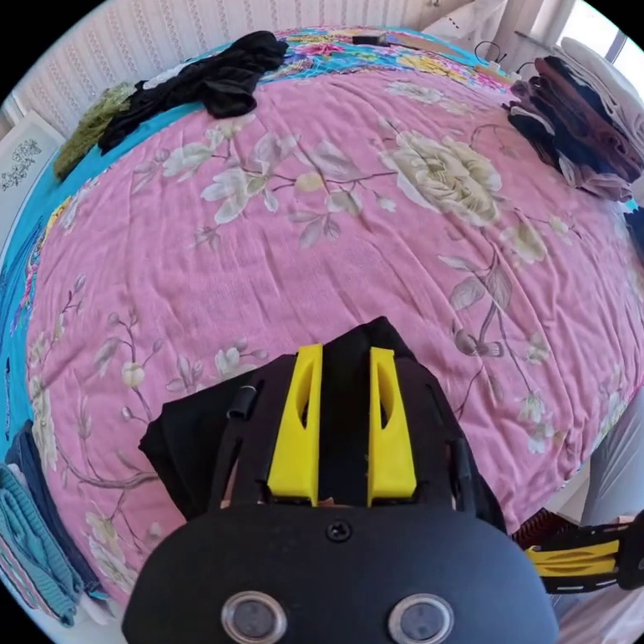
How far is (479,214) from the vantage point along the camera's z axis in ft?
0.853

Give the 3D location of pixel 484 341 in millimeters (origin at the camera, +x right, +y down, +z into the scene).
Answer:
(170, 17, 210)

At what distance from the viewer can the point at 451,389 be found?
198 mm

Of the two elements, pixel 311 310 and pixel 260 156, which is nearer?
pixel 311 310

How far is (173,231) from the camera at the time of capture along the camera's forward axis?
0.267m

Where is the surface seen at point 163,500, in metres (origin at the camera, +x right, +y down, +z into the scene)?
(-0.177, 0.181, 0.173)

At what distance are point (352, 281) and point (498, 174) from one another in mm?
335

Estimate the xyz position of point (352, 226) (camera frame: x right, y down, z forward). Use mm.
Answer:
(33, -113, 265)

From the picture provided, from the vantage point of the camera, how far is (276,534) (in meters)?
0.041

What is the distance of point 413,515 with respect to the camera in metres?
0.042

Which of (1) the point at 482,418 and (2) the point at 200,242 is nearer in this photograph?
(1) the point at 482,418

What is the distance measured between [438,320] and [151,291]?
0.324 meters

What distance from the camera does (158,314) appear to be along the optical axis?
0.762 feet

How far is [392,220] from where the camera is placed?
0.267 meters

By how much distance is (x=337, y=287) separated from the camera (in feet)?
0.790

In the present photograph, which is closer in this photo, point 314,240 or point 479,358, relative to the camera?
point 479,358

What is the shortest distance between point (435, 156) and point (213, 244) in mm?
350

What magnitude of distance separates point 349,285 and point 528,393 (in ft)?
0.772

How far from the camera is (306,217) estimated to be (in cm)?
26.9

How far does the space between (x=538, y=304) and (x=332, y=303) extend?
0.847 feet

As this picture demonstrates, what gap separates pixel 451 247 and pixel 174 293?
32.4 cm
